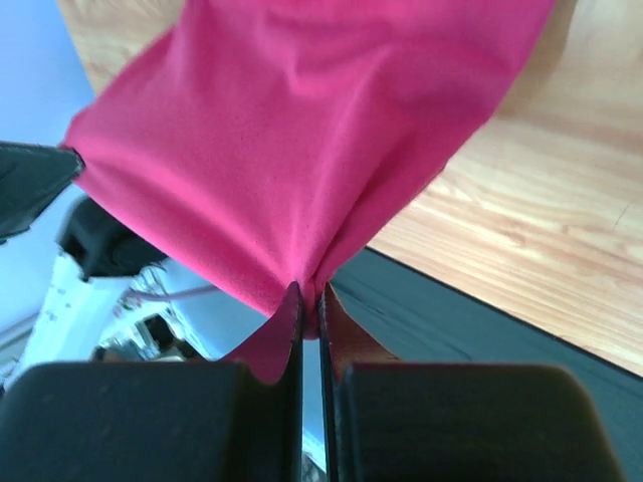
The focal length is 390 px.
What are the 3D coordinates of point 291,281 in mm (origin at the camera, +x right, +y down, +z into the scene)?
(-9, 16, 144)

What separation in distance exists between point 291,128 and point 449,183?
101 mm

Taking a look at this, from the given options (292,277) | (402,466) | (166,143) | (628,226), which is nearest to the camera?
(402,466)

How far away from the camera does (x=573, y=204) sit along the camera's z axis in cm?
18.8

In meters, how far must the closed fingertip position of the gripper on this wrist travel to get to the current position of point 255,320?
0.441

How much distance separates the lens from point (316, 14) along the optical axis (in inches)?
8.34

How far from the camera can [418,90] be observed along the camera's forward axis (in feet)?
0.581

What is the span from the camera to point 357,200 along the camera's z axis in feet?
0.519

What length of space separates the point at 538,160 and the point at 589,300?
3.29 inches

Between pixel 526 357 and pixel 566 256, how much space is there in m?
0.086

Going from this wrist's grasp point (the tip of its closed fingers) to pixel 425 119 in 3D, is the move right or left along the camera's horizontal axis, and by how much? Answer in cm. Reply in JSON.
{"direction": "right", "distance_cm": 5.1}

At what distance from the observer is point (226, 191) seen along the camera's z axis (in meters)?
0.181

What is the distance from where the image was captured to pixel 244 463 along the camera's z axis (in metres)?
0.040

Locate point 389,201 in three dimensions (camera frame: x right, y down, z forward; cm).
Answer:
(3.0, -1.6, 16.4)

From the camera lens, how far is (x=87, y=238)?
375 mm

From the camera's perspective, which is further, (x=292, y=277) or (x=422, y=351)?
(x=422, y=351)

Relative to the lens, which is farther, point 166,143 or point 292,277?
point 166,143

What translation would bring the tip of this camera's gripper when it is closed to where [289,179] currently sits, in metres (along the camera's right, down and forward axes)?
(-0.011, -0.047, 0.025)

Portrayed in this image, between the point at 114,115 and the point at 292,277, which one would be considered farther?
the point at 114,115

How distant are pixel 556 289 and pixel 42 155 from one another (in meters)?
0.312

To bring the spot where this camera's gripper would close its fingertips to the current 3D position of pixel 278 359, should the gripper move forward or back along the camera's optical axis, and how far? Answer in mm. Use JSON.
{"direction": "back", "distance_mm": 71}

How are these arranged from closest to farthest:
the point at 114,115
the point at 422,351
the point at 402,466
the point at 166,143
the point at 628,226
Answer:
the point at 402,466 → the point at 628,226 → the point at 166,143 → the point at 114,115 → the point at 422,351

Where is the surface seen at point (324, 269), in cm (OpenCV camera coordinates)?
(0.2, 1.1, 13.8)

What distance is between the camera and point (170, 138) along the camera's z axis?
20.8cm

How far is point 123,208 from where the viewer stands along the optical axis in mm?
203

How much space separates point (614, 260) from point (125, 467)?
22.6cm
